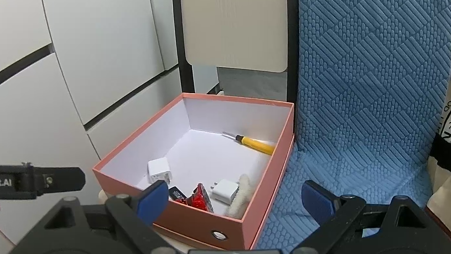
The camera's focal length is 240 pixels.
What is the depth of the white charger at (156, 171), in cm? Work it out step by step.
Real span ≈ 5.2 cm
Opposite edges: (147, 173), (170, 170)
Apparent span = √((170 − 147)² + (173 − 170)²) = 23 px
Distance from the camera = focal length × real span ÷ apparent span = 240 × 5.2 ÷ 23 = 54.3 cm
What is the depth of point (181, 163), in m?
0.591
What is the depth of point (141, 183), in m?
0.521
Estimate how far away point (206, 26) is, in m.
0.565
